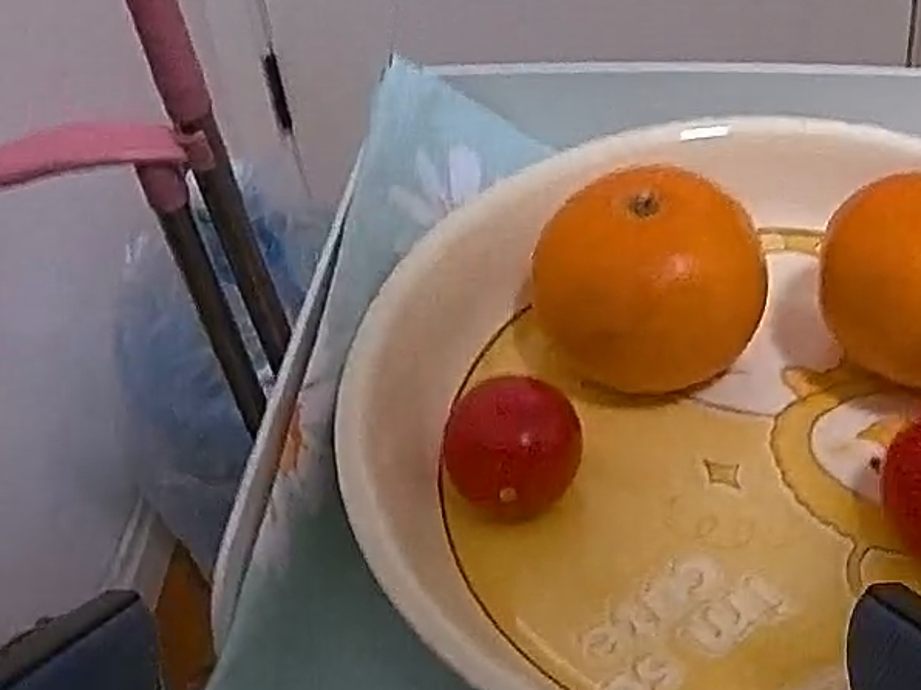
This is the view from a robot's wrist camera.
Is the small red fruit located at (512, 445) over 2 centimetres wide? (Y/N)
Y

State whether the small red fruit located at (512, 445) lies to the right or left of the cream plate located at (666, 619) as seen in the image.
left

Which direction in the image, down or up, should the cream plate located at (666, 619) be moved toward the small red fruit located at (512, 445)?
up

